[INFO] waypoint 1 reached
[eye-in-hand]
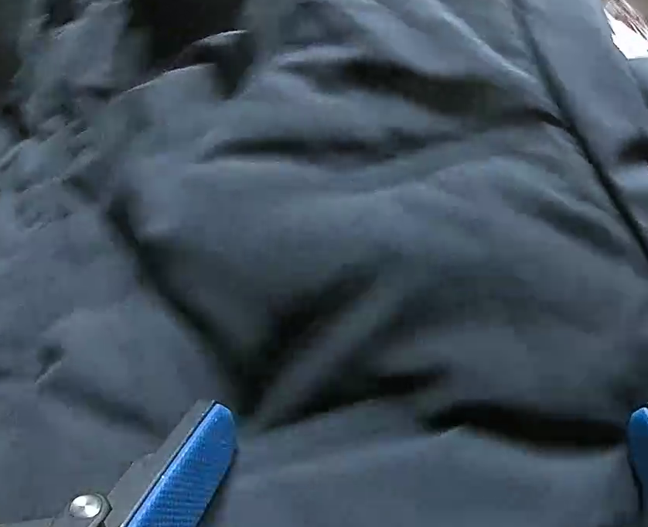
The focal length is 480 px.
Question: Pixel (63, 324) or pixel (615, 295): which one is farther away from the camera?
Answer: Pixel (63, 324).

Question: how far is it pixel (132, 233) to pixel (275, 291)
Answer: 2.1 inches.

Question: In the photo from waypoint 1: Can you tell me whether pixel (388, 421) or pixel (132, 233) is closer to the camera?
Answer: Pixel (388, 421).

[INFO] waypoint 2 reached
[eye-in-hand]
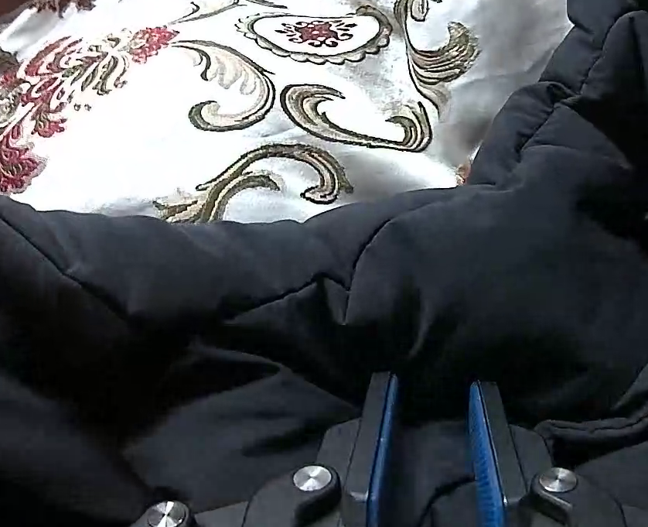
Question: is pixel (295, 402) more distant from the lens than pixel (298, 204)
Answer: No.

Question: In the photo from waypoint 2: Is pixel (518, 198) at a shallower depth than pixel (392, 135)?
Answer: Yes.

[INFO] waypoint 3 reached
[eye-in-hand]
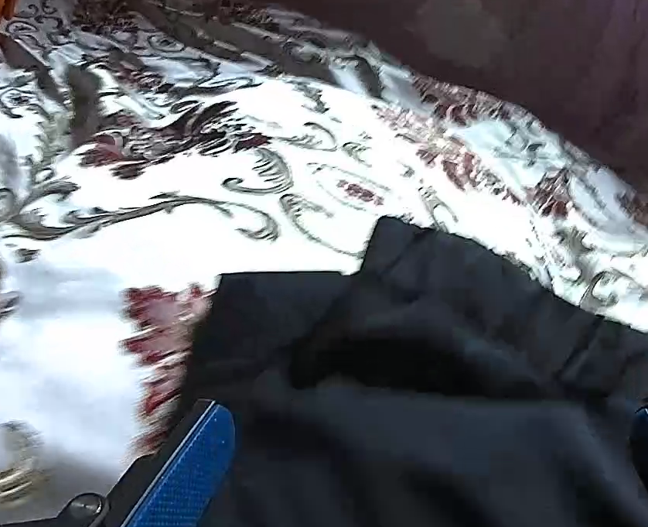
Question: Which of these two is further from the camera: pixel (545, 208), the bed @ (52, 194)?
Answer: Pixel (545, 208).

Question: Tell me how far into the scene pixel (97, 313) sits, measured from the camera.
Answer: 6.5 inches.

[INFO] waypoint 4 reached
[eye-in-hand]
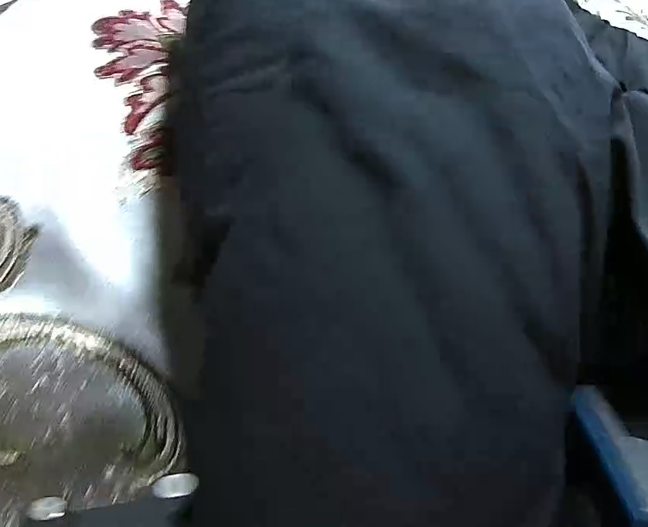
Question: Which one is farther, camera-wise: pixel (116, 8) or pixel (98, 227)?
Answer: Pixel (116, 8).

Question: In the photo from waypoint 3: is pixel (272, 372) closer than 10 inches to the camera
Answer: Yes.

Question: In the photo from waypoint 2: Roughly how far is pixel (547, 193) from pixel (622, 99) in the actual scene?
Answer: 1.5 inches.

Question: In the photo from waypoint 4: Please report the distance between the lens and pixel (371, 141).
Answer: 3.8 inches.

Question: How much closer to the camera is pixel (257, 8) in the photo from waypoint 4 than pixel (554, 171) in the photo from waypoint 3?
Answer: 21.5 inches.

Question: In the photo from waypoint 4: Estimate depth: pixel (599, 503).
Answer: 2.9 inches.

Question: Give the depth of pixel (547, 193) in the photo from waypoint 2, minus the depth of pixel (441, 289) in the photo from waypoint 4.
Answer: 0.9 inches.

